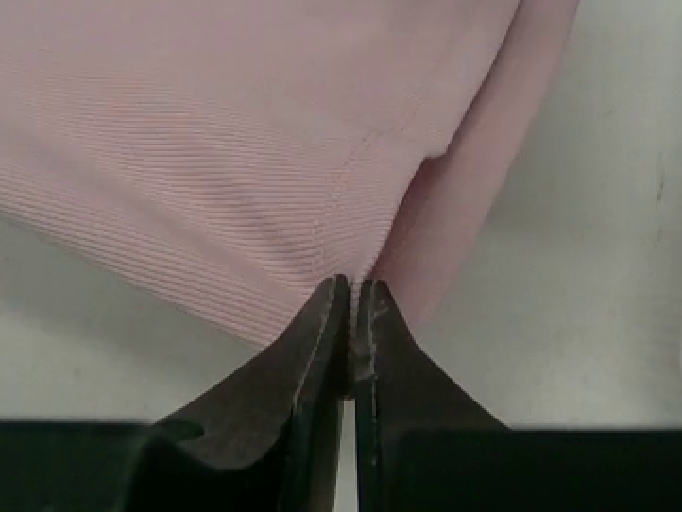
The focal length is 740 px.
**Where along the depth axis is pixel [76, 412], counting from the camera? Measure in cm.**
56.7cm

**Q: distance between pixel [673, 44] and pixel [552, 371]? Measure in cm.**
26.0cm

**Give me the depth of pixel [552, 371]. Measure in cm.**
48.2cm

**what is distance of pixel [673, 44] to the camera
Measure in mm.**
525mm

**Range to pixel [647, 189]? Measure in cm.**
49.9cm

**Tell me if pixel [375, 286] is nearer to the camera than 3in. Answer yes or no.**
No

